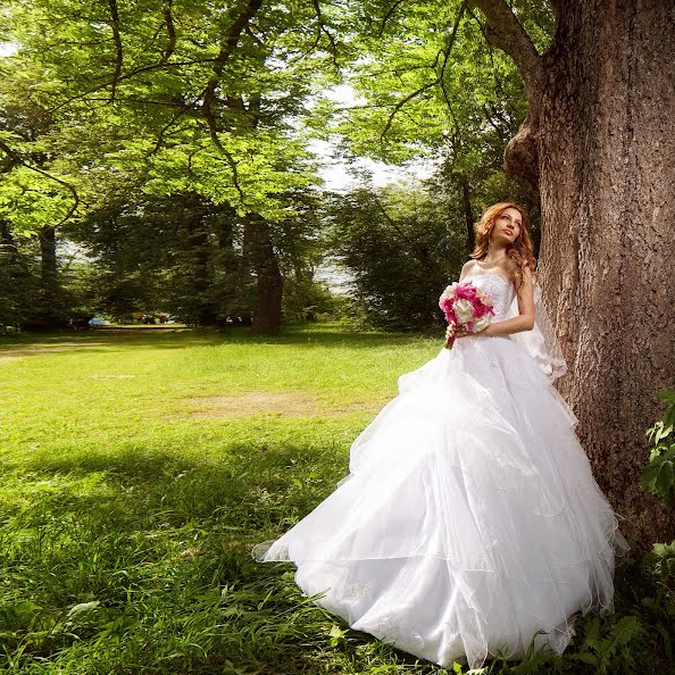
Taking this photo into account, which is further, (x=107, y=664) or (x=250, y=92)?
(x=250, y=92)

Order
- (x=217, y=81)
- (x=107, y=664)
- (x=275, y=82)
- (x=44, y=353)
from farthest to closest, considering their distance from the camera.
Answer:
(x=44, y=353), (x=275, y=82), (x=217, y=81), (x=107, y=664)

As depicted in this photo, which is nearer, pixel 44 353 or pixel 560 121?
pixel 560 121

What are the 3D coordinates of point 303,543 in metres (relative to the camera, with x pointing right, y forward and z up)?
(-0.20, 3.45, -1.20)

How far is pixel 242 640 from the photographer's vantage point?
9.63 ft

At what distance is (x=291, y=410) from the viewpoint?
909cm

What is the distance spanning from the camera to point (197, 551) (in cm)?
399

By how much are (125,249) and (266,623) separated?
25.1 meters

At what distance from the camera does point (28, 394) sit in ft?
34.7

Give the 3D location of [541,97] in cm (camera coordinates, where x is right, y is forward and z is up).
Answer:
(143, 416, 169)

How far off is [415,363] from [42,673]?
1164 cm

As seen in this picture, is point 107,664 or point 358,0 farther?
point 358,0

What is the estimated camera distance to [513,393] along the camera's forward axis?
10.9 ft

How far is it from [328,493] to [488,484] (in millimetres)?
2400

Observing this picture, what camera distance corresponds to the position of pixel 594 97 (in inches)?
148

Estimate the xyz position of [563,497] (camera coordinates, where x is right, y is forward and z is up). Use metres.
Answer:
(1.16, 3.04, -0.82)

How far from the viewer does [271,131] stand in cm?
1270

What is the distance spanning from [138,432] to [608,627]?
6.28 meters

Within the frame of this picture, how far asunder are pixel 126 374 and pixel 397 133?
8.15 metres

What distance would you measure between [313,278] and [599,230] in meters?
28.2

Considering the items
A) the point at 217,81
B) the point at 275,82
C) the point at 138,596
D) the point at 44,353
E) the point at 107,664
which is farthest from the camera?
the point at 44,353

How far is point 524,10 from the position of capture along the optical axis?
402 inches

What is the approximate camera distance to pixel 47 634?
294cm
